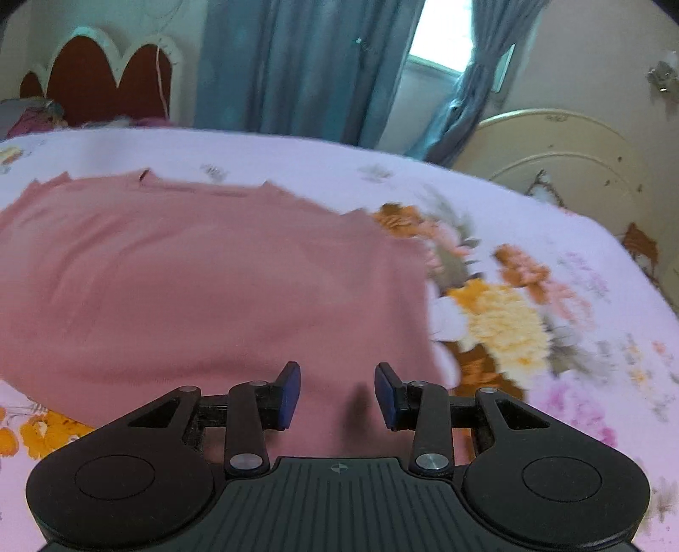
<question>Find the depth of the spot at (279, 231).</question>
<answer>About 28.6 centimetres.</answer>
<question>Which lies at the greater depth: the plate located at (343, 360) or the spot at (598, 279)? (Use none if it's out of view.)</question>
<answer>none</answer>
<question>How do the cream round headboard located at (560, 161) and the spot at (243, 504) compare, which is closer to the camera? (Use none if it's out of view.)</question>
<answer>The spot at (243, 504).</answer>
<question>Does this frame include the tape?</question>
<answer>No.</answer>
